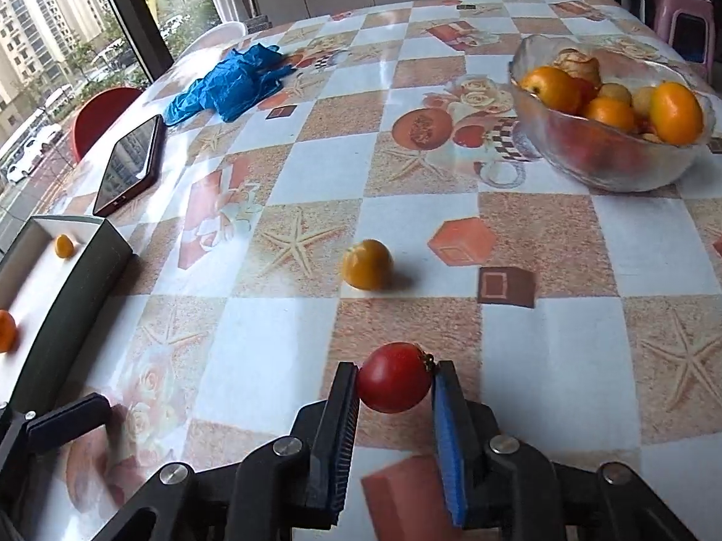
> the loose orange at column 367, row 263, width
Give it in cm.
2.2 centimeters.
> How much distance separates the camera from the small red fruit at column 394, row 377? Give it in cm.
10.9 centimeters.
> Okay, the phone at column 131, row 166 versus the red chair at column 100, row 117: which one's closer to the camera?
The phone.
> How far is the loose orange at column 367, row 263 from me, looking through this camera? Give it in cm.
16.0 centimeters.
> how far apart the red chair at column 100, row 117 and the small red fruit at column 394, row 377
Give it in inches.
43.9 inches.
